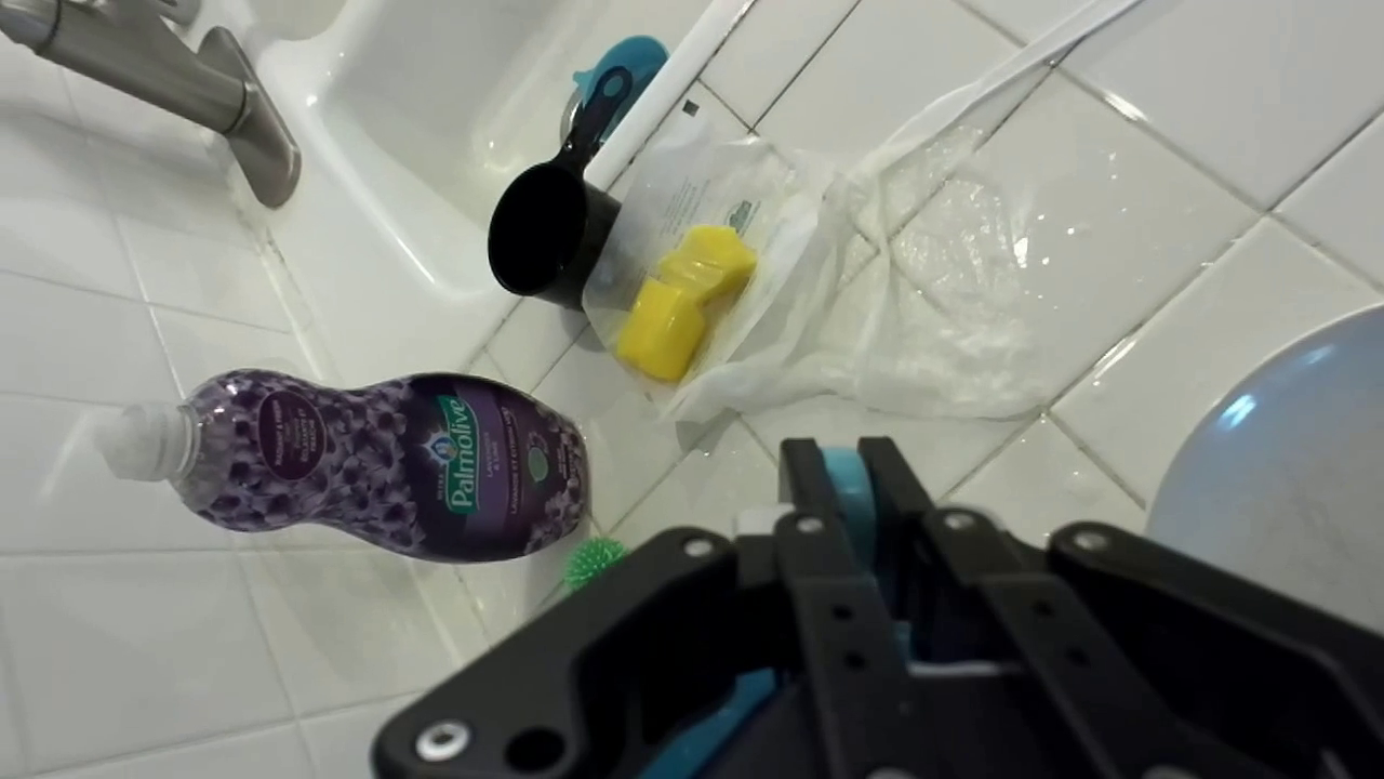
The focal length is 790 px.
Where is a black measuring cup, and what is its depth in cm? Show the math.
Pixel: (555, 214)
Edges: (523, 294), (613, 67)
Span in the image = sqrt((613 - 523)^2 + (294 - 67)^2) = 244 px
Actual span: about 13.5 cm
Distance = focal length * actual span / span in the image = 790 * 13.5 / 244 = 43.7 cm
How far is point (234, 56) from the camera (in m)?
0.752
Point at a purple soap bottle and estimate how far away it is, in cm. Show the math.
Pixel: (425, 461)
Edges: (97, 441), (589, 478)
Span in the image = sqrt((589 - 97)^2 + (478 - 441)^2) = 493 px
Actual span: about 24.0 cm
Distance = focal length * actual span / span in the image = 790 * 24.0 / 493 = 38.5 cm
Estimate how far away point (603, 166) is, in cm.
50.0
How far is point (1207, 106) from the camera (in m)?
0.329
